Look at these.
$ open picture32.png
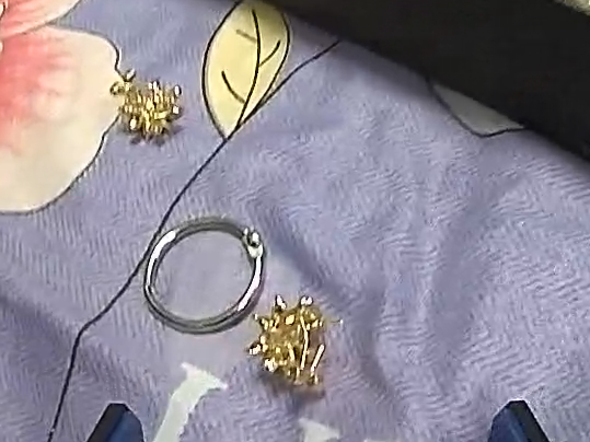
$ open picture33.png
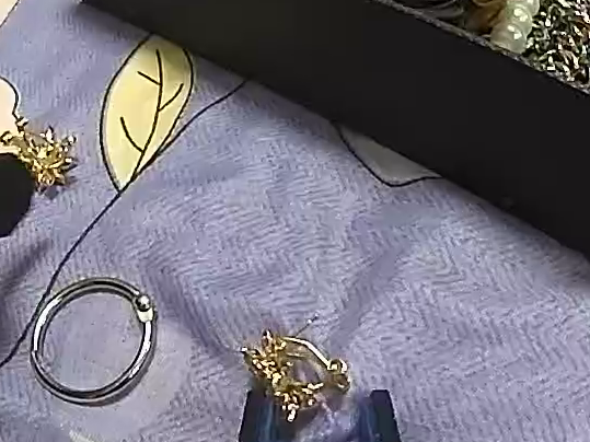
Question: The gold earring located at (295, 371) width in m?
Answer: 0.014 metres

